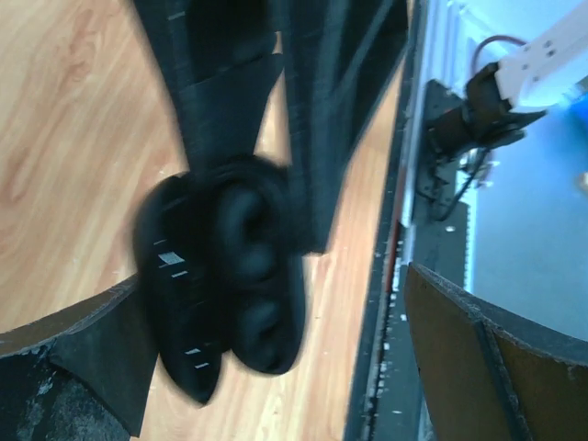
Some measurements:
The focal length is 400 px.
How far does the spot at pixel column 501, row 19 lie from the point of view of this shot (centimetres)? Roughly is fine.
Roughly 73cm.

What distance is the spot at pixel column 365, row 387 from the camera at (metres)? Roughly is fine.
The depth is 0.44m.

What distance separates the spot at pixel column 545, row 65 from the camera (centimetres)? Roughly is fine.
It's roughly 39cm from the lens.

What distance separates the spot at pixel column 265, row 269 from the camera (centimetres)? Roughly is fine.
10cm, roughly.

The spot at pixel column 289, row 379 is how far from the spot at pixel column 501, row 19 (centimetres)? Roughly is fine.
About 74cm.

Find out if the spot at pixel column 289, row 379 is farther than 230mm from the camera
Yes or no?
yes

